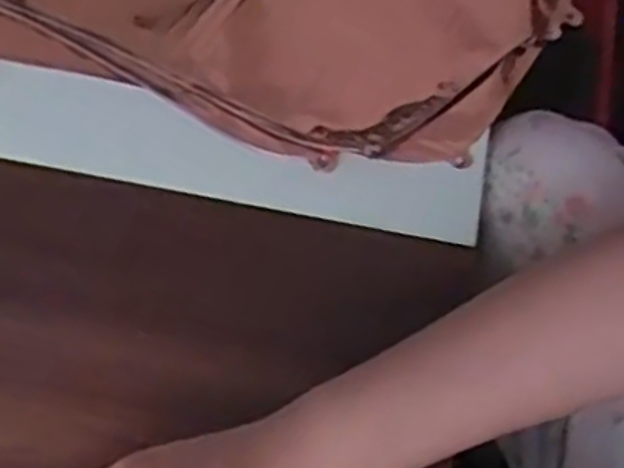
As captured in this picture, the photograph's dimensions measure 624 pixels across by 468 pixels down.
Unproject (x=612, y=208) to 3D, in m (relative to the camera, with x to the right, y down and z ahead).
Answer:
(0.152, -0.013, 0.440)

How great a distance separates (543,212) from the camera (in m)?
0.45

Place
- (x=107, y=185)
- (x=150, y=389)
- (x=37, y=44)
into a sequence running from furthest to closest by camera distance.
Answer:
(x=37, y=44)
(x=107, y=185)
(x=150, y=389)

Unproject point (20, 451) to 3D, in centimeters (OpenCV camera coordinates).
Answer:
(-11.9, 8.9, 37.6)

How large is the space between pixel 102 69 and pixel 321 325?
0.19 m

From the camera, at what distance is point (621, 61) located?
3.182ft

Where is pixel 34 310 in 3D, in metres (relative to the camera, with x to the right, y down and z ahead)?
(-0.123, 0.034, 0.406)

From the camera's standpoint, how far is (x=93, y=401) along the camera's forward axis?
1.272ft

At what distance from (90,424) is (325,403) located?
10.4 cm

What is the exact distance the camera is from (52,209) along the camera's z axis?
0.43m

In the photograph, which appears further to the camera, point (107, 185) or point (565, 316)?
point (107, 185)

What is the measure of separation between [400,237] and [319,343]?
0.227 feet

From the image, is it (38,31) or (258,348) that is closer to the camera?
(258,348)

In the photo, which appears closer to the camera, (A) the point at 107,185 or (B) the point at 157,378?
(B) the point at 157,378

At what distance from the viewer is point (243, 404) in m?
0.39

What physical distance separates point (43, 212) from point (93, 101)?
7.1 centimetres

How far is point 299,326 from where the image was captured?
40.6cm

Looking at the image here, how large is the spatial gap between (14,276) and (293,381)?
0.446 feet

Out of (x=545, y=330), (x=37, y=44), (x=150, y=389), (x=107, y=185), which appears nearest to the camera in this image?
(x=545, y=330)

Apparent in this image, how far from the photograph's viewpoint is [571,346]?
0.35m

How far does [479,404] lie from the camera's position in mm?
352

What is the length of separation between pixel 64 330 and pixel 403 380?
154 millimetres

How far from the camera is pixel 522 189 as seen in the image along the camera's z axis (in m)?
0.45
